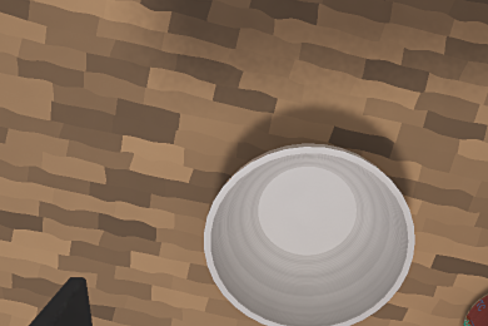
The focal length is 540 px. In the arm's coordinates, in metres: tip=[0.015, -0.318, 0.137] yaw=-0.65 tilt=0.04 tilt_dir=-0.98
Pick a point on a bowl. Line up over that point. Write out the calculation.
Bowl: pixel (309, 238)
Where the gripper would land: (304, 151)
Error right in the picture: about 0.003 m
Error up in the picture: about -0.062 m
Picture right, in the arm's axes = (cos(yaw), sin(yaw)) = (cos(-0.65), sin(-0.65)) = (0.796, -0.605)
Picture up, in the arm's axes = (-sin(yaw), cos(yaw)) = (0.605, 0.796)
Move = error right * picture right + error up * picture up = 0.003 * (0.796, -0.605) + (-0.062) * (0.605, 0.796) = (-0.035, -0.051) m
New position = tip + move = (0.015, -0.318) + (-0.035, -0.051) = (-0.020, -0.369) m
Length of the move = sqrt((-0.035)^2 + (-0.051)^2) = 0.062 m
Lined up already (within 0.02 m)? 0.062 >= 0.02, so no
